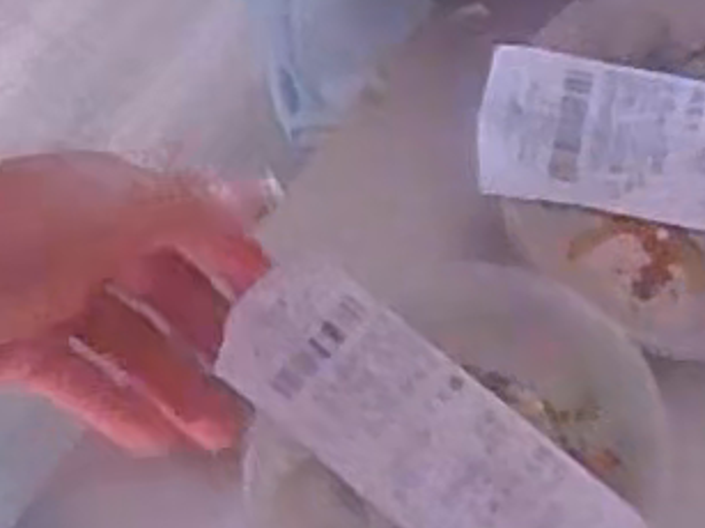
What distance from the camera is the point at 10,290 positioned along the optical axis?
0.413m

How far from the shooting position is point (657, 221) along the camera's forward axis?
467 mm

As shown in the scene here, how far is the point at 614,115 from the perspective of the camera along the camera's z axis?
474mm

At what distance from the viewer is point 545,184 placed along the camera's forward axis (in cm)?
47.6

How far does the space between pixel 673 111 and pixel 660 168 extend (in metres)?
0.021

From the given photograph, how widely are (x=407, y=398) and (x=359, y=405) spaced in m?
0.017

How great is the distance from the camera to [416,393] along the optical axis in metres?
0.454

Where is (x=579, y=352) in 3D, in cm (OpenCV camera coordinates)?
(7.9, 3.1, 45.8)

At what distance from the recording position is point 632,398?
0.450 metres

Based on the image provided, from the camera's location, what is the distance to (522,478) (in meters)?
0.443

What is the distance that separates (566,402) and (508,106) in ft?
0.355

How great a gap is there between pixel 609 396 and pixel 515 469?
4.2cm

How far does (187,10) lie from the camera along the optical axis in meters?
1.638

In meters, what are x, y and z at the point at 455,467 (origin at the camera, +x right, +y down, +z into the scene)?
(0.035, 0.068, 0.446)

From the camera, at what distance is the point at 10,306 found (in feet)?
1.361

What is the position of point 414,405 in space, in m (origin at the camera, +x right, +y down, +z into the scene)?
(0.021, 0.048, 0.452)

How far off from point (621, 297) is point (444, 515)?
0.100m

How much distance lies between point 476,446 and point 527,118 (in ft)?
0.394
